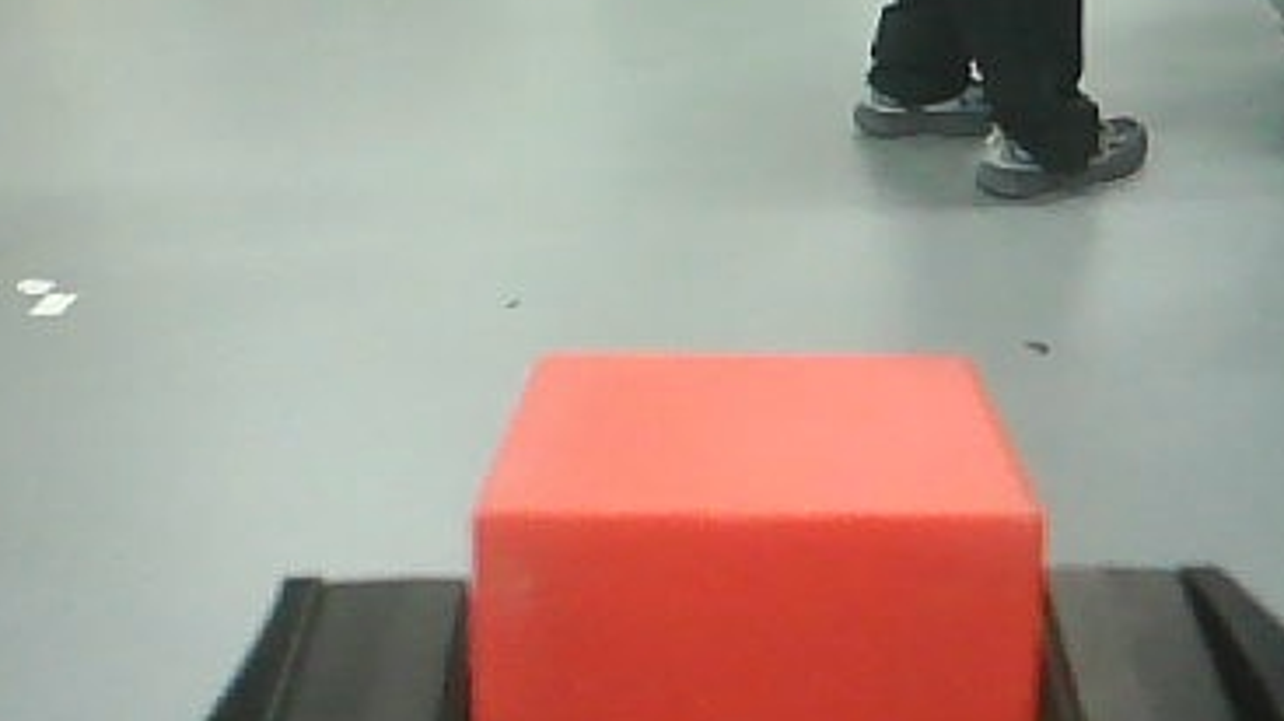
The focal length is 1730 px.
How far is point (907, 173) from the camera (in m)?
2.653
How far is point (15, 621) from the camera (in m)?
1.788
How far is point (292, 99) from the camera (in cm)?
312.5
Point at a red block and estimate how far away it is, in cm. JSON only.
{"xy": [760, 593], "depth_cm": 10.0}
